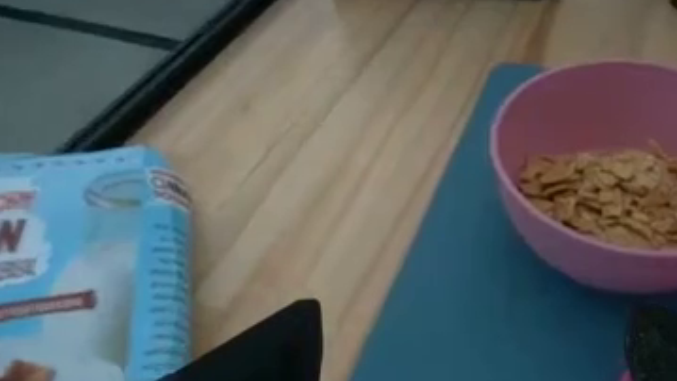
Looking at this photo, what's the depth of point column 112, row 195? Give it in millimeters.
372 millimeters.
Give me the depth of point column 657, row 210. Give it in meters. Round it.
0.30 meters.
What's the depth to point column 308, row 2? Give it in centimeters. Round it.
60 centimeters.
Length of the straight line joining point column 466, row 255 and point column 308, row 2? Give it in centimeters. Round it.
34 centimeters.
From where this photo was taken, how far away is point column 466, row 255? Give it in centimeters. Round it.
35 centimeters.
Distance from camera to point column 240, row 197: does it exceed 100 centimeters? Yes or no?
No.
